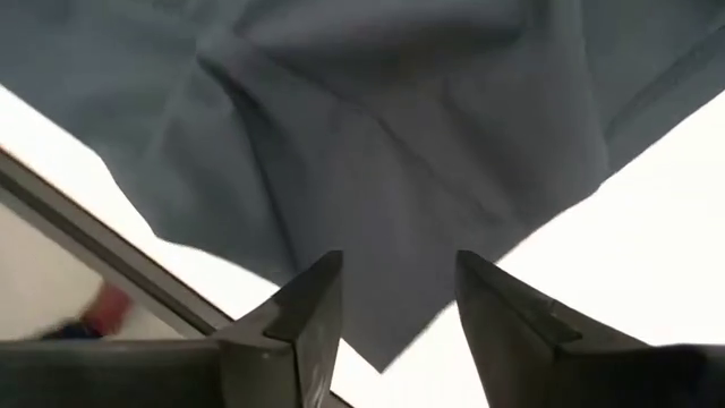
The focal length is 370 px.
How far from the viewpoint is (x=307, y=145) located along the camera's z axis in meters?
0.153

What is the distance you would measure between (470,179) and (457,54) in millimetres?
49

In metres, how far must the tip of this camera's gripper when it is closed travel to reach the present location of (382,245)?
0.049

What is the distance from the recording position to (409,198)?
0.156 meters

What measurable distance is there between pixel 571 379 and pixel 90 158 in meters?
0.197

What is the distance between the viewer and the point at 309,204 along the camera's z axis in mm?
158

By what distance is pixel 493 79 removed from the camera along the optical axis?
5.55 inches

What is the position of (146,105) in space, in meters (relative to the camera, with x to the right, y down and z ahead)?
(-0.093, -0.043, 0.156)

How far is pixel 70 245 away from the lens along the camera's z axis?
170 millimetres

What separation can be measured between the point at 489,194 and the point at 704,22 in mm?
104

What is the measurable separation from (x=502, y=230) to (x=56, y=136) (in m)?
0.205

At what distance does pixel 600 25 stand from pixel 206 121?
0.525 feet

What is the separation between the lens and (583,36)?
14.0 centimetres

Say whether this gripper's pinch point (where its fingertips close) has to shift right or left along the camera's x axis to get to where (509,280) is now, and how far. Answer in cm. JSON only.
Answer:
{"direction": "right", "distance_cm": 2.3}

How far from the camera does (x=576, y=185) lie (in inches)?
5.86

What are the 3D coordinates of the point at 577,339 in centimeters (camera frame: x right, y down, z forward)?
(3.5, 2.2, 5.9)

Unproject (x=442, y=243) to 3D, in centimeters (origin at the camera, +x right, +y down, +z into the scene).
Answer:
(3.4, 1.6, 15.8)

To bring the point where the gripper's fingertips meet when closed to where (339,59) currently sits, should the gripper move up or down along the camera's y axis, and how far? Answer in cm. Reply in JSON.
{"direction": "up", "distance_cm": 7.4}

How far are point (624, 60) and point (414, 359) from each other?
0.511 feet

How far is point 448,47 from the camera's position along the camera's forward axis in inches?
5.40

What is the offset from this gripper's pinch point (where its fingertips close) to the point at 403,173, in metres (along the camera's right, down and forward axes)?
(0.006, -0.032, 0.046)

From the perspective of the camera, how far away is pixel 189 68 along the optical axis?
0.492 ft
